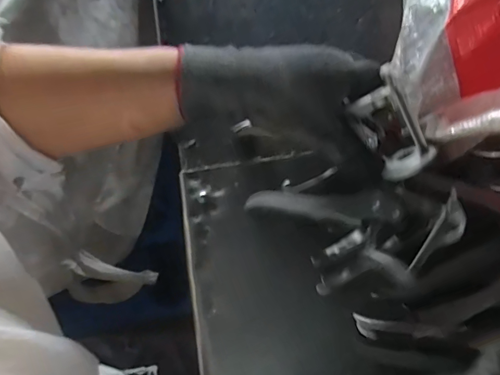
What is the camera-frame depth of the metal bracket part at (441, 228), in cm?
27.4
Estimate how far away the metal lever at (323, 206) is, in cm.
31.7
